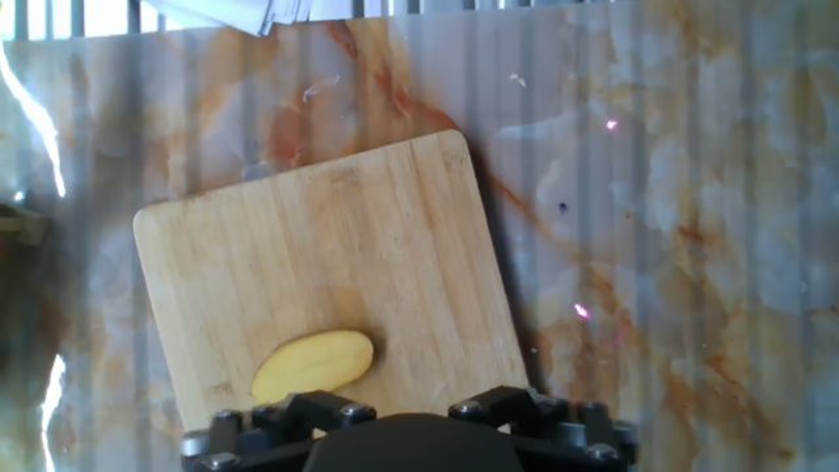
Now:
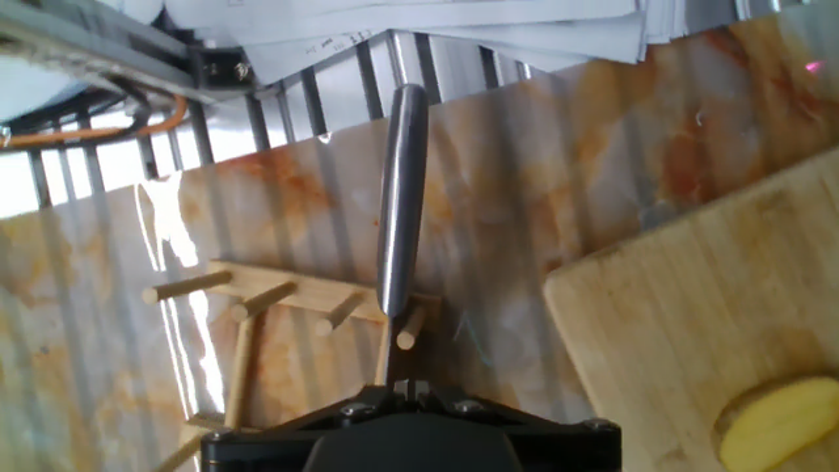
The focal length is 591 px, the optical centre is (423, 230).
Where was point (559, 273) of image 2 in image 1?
[148, 208]
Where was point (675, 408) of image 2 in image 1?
[229, 344]
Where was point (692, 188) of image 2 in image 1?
[292, 155]
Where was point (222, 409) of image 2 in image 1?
out of view
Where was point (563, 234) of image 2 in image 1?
[172, 176]
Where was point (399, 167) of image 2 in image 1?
out of view
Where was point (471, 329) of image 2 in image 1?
[72, 250]
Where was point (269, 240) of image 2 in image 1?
out of view
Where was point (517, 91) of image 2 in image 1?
[154, 40]
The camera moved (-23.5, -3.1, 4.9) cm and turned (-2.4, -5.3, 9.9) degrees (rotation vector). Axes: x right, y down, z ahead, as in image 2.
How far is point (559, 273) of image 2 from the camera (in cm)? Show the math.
Match in image 1: (148, 208)
Lens distortion: small
With the camera's turn undone = (148, 208) rotated by (2.4, 5.3, -9.9) degrees = (210, 226)
Parallax in x = 210 - 559 = -349 px
Pixels from centre = 210 - 423 = -213 px
Depth = (focal length * move right - pixels from centre * move ahead) / parallax = (591 * (-23.5) - (-213) * 4.9) / (-349) = (-13888.5 - (-1043.7)) / (-349) = -12844.8 / (-349) = 36.8 cm
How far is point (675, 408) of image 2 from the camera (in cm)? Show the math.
Match in image 1: (229, 344)
Lens distortion: small
With the camera's turn undone = (229, 344) rotated by (2.4, 5.3, -9.9) degrees = (308, 342)
Parallax in x = 308 - 675 = -367 px
Pixels from centre = 308 - 423 = -115 px
Depth = (focal length * move right - pixels from centre * move ahead) / parallax = (591 * (-23.5) - (-115) * 4.9) / (-367) = (-13888.5 - (-563.5)) / (-367) = -13325 / (-367) = 36.3 cm
